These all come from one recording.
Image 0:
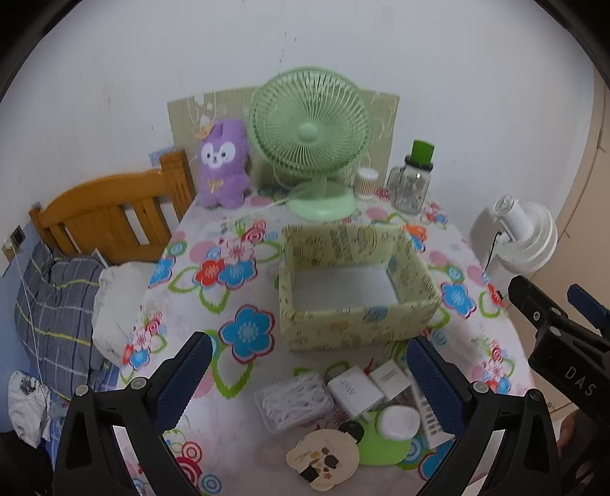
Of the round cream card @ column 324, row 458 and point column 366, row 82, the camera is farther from point column 366, row 82.
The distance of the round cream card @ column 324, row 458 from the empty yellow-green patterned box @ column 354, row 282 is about 270 mm.
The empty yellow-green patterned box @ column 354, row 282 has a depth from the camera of 381 mm.
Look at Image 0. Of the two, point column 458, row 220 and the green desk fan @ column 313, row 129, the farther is point column 458, row 220.
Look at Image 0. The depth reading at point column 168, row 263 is 417 mm.
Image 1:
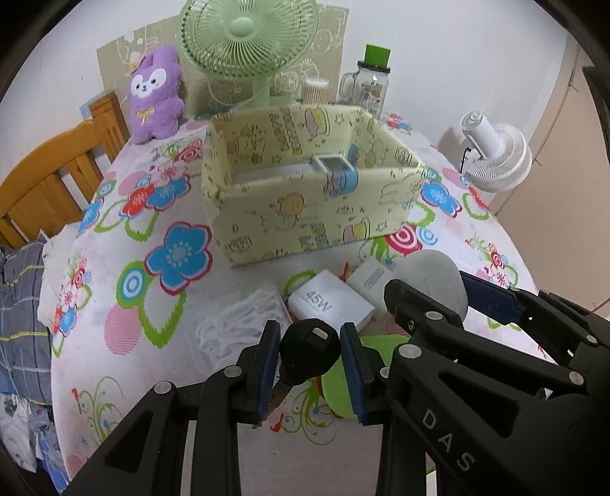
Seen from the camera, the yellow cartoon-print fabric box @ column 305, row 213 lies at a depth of 182 mm.
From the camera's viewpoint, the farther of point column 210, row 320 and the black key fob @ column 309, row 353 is point column 210, row 320.
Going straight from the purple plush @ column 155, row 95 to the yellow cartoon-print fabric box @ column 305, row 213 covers 441 mm.
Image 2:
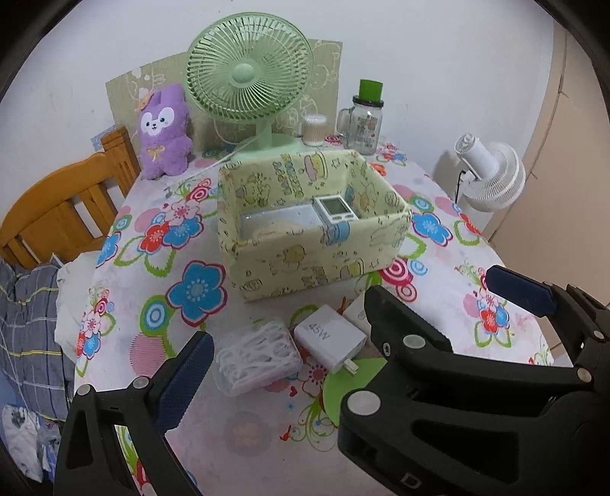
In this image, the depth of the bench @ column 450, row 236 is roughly 347 mm.
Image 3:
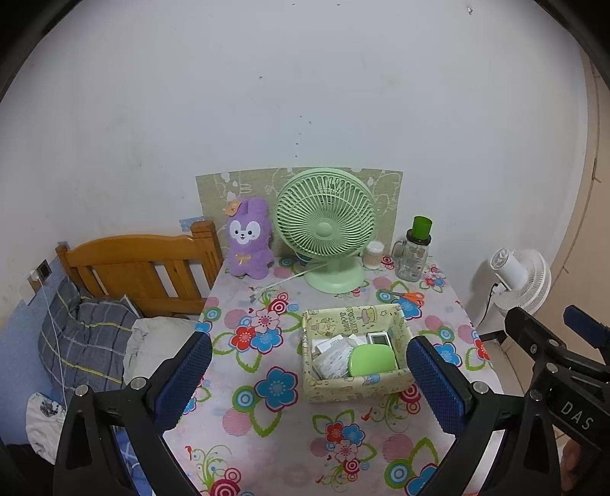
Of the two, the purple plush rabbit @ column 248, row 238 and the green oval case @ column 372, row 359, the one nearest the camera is the green oval case.
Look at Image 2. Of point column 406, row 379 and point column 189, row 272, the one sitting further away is point column 189, row 272.
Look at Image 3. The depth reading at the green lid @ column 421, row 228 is 547 mm.
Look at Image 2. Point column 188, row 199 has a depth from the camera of 386 mm.
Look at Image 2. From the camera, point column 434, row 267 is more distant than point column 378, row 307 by 210 mm.
